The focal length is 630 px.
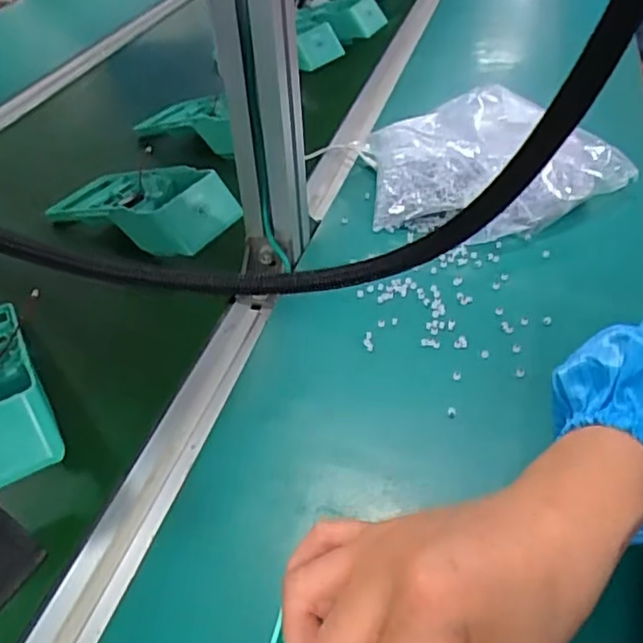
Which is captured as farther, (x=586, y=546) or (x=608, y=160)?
(x=608, y=160)

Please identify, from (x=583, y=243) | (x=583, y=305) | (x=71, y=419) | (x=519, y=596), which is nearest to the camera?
(x=519, y=596)

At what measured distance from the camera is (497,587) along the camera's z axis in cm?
22.6

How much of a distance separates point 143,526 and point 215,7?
0.319 meters

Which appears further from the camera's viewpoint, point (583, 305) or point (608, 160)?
point (608, 160)

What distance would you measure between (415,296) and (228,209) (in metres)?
0.179

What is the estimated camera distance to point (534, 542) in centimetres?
23.7

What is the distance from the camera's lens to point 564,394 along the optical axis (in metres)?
0.322

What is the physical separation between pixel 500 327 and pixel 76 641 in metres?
0.335

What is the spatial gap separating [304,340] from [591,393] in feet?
0.681

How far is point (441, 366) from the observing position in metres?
0.441

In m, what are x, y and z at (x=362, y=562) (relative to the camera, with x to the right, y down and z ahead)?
(0.016, 0.096, 0.250)

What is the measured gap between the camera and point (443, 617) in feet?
0.713

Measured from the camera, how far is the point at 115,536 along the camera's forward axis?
0.352 metres

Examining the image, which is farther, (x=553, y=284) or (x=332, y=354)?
(x=553, y=284)

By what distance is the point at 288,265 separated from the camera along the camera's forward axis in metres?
0.492

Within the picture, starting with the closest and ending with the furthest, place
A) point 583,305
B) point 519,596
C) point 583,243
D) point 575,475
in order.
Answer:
1. point 519,596
2. point 575,475
3. point 583,305
4. point 583,243

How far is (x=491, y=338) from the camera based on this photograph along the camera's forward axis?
457 mm

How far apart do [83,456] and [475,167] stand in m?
0.402

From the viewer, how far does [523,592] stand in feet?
0.746

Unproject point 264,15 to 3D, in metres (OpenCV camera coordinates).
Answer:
(-0.035, -0.190, 0.391)

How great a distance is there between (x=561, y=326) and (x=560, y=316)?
0.010 m

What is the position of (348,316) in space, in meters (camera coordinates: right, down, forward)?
(0.021, -0.004, 0.480)
